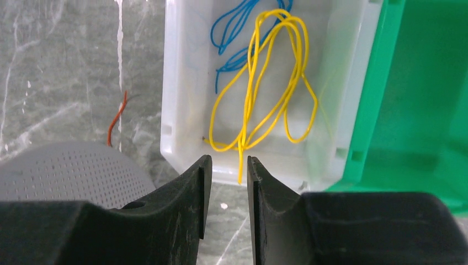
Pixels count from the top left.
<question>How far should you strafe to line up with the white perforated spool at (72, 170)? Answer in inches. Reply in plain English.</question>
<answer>Estimate: 4.2 inches to the left.</answer>
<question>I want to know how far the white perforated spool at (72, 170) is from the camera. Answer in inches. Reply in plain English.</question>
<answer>The white perforated spool at (72, 170) sits about 6.4 inches away.</answer>
